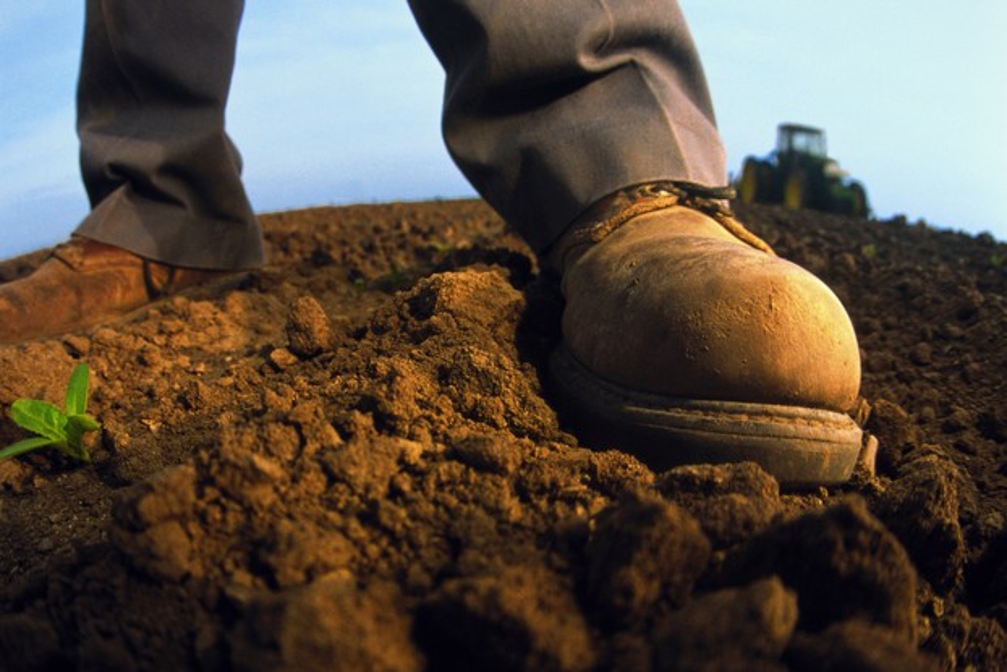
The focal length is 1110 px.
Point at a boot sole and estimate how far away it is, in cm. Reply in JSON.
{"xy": [706, 428], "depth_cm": 50.7}
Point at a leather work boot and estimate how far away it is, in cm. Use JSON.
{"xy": [54, 301], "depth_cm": 80.9}
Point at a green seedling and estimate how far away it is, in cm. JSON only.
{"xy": [54, 421], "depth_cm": 56.8}
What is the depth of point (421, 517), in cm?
42.4
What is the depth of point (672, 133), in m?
0.64
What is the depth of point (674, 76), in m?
0.68
